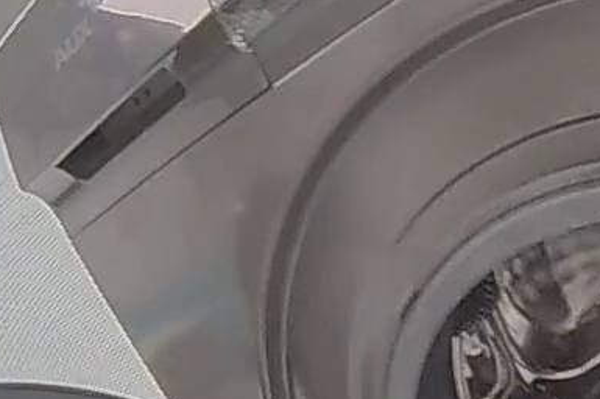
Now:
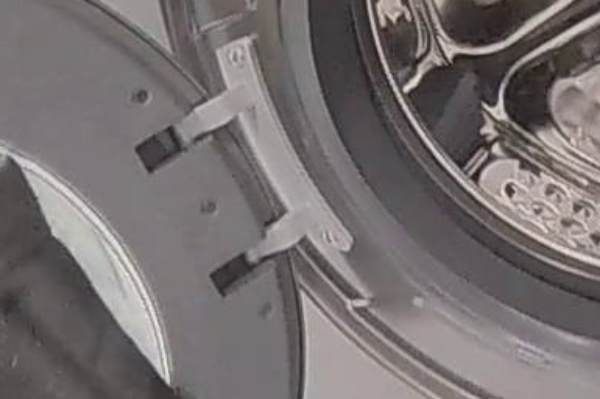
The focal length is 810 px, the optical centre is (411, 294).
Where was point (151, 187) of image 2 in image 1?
out of view
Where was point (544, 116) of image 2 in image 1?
out of view
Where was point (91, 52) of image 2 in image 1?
out of view
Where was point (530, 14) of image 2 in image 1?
out of view
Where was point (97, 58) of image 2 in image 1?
out of view
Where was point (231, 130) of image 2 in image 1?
out of view
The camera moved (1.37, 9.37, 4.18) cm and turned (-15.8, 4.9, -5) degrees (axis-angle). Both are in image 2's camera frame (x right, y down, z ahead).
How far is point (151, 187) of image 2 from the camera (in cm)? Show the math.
Match in image 1: out of view, so can't triangulate
Estimated depth ~ 39.5 cm
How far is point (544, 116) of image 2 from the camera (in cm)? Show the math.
Match in image 1: out of view, so can't triangulate
Estimated depth ~ 68.9 cm
